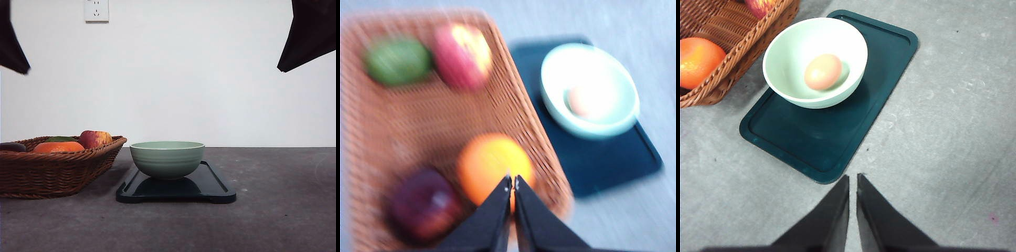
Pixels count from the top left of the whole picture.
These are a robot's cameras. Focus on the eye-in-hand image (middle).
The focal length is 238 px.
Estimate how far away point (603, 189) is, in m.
0.320
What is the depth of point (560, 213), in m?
0.228
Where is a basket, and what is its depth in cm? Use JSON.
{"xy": [419, 126], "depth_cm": 30.0}
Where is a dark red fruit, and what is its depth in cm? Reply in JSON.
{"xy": [424, 205], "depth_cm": 20.6}
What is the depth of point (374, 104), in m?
0.277
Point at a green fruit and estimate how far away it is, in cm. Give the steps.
Location: (397, 60)
Endpoints: (395, 37), (401, 85)
Span in pixels = √((401 − 395)² + (85 − 37)²) = 48 px
Physical span ≈ 5.7 cm
Distance = focal length × physical span ÷ span in pixels = 238 × 5.7 ÷ 48 = 28.3 cm
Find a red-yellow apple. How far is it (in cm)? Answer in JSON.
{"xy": [463, 55], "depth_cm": 28.4}
